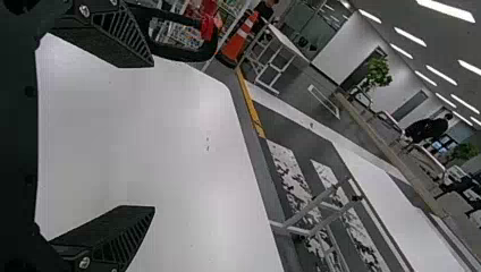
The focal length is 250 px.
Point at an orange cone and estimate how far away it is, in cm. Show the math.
Location: (230, 50)
Endpoints: (224, 63), (258, 16)
Size in the image = √((258 − 224)² + (63 − 16)²) = 58 px
Actual size ≈ 77.4 cm
Depth = focal length × actual size ÷ size in the image = 250 × 77.4 ÷ 58 = 333.6 cm
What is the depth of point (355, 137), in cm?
543.7
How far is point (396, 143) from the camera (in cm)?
648.1
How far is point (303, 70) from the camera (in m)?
7.086
